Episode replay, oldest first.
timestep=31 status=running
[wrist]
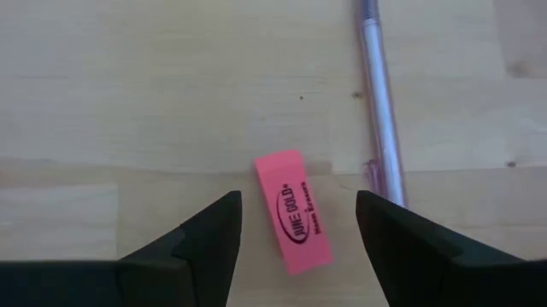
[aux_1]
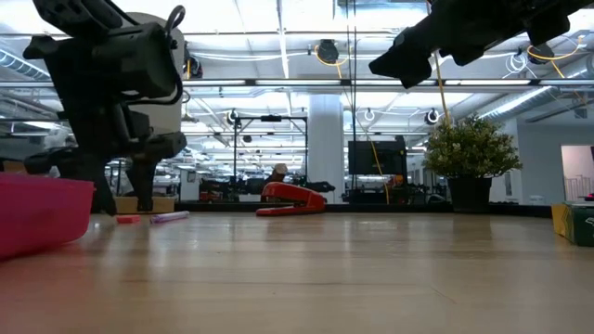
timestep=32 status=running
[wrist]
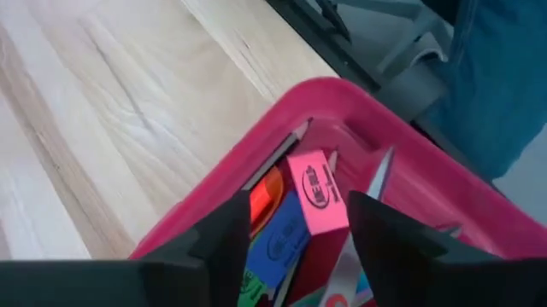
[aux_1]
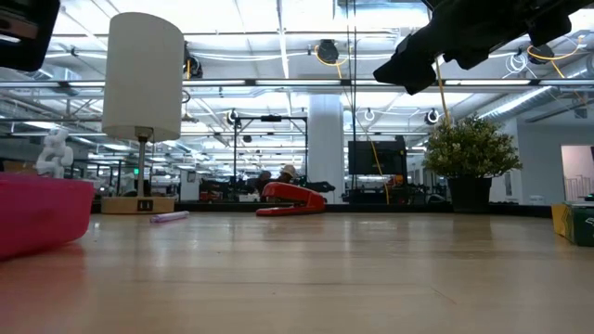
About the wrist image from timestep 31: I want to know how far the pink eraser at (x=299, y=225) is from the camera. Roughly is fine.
114 mm
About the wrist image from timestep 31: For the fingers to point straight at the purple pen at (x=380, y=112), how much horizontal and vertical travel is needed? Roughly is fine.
38 mm to the right and 31 mm up
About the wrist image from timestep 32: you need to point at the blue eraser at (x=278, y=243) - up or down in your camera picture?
down
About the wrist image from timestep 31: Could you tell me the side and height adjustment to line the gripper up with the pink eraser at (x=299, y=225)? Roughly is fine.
0 mm to the left and 10 mm down
